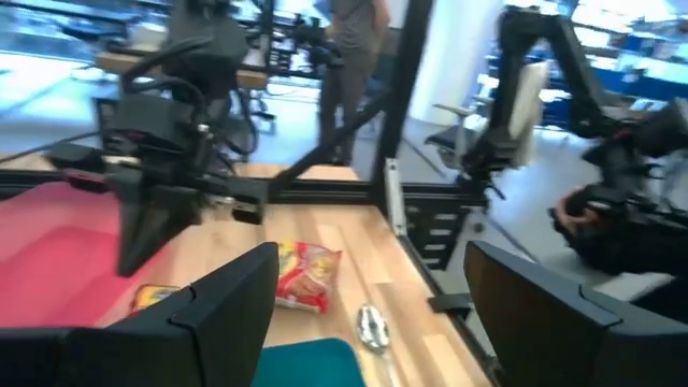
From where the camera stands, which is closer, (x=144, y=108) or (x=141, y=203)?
(x=144, y=108)

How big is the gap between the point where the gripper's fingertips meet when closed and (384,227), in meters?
0.56

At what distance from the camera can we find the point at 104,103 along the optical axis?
2.13m

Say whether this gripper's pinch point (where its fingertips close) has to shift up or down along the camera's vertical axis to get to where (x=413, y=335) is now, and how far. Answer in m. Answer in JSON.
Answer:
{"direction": "down", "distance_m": 0.158}

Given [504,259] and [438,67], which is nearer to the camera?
[504,259]

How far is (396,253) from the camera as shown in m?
0.60

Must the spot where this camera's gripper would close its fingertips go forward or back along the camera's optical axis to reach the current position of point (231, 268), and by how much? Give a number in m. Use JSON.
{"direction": "back", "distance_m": 0.026}

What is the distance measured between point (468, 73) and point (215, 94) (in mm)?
3863

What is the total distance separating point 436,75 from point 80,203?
12.078 feet

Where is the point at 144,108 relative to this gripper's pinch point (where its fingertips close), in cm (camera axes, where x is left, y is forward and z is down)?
(16.2, 15.1, -8.6)

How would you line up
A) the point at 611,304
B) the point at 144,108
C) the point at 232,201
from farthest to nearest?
the point at 232,201
the point at 144,108
the point at 611,304

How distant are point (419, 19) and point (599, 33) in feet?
11.79

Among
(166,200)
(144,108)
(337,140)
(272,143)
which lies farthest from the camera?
(272,143)

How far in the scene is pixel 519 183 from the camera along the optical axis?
3.15 metres

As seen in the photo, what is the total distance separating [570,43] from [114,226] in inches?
31.38

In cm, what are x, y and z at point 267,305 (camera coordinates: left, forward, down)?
(2.1, 9.3, 2.9)

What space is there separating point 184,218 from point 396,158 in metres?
0.46

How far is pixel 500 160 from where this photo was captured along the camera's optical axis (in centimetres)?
73.7

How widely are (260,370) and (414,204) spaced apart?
50.8 centimetres

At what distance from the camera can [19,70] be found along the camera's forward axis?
3610 mm

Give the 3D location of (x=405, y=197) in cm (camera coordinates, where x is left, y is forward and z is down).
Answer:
(-12.7, 74.3, 0.1)

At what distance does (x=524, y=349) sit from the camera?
3.12 inches

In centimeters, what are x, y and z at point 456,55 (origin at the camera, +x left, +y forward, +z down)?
(-114.3, 360.0, -147.0)

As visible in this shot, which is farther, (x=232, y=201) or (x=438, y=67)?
(x=438, y=67)

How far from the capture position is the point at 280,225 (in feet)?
2.02

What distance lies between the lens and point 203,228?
569 millimetres

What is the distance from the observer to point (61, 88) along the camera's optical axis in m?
3.45
